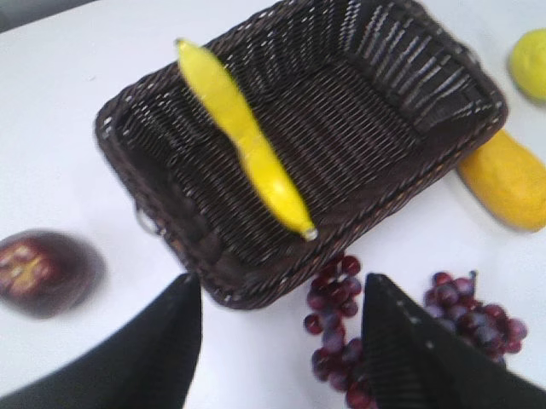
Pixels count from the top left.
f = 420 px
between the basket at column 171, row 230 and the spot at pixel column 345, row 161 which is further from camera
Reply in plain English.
Of the basket at column 171, row 230 and the spot at pixel column 345, row 161, the one farther from the camera is the spot at pixel column 345, row 161.
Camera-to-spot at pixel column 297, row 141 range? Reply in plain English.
The spot at pixel column 297, row 141 lies at roughly 40.6 cm from the camera.
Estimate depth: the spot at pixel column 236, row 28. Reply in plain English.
The picture puts the spot at pixel column 236, row 28 at a depth of 34.5 cm.
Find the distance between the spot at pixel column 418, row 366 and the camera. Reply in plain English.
In this image, the depth of the spot at pixel column 418, row 366 is roughly 8.0 cm.
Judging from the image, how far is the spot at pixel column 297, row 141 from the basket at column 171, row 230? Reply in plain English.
distance from the spot at pixel column 297, row 141 to the basket at column 171, row 230 is roughly 16.7 cm
